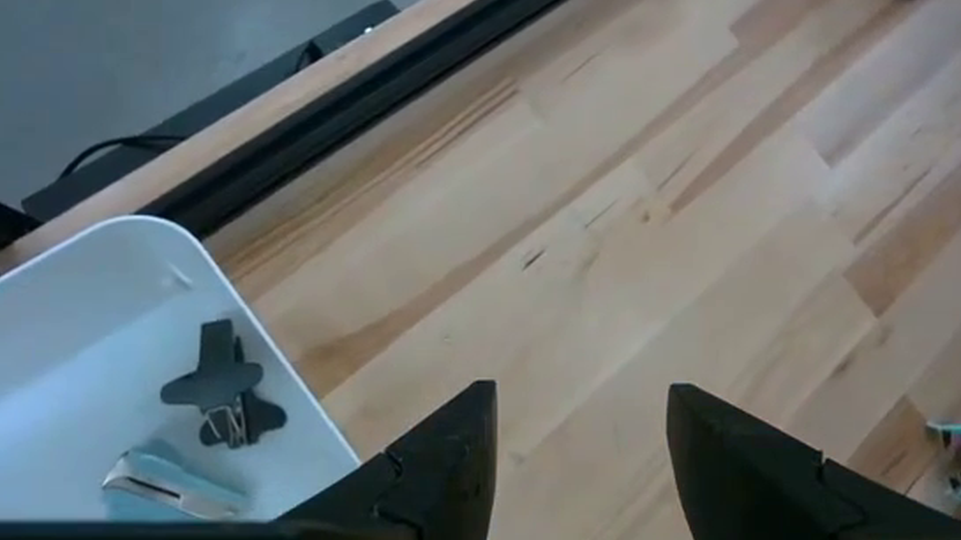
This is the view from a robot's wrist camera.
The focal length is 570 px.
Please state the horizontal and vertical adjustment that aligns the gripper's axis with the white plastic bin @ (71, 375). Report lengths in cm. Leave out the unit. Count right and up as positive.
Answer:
[-21.8, -5.4]
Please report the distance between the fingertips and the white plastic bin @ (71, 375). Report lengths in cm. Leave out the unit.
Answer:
26.2
